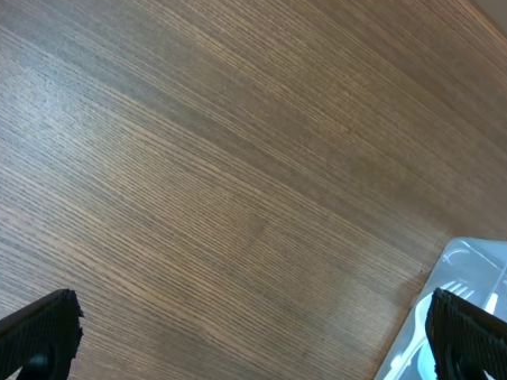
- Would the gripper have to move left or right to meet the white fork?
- right
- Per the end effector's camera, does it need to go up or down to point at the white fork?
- down
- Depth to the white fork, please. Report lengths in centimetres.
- ~32 centimetres
